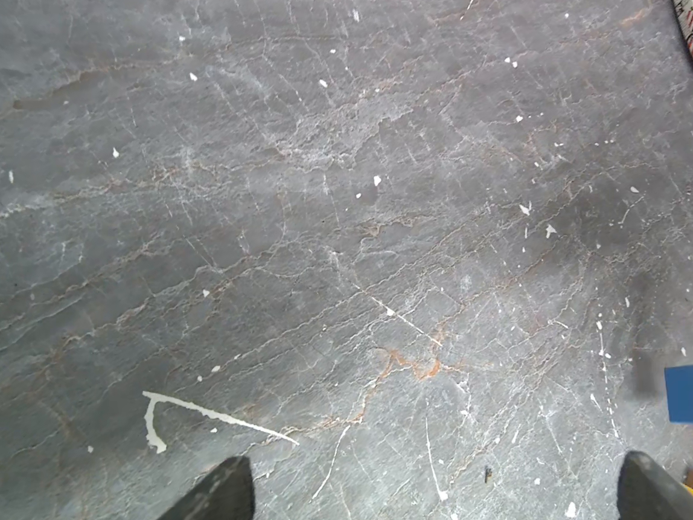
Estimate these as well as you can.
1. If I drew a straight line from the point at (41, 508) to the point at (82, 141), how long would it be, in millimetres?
It comes to 147mm.
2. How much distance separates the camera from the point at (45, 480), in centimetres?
Maybe 18.3cm.
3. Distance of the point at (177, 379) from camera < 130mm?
No.
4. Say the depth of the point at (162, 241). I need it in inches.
8.6in or so.
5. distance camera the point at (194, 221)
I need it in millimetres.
I'd estimate 223mm.
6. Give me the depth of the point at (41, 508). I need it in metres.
The camera is 0.180m from the point at (41, 508).
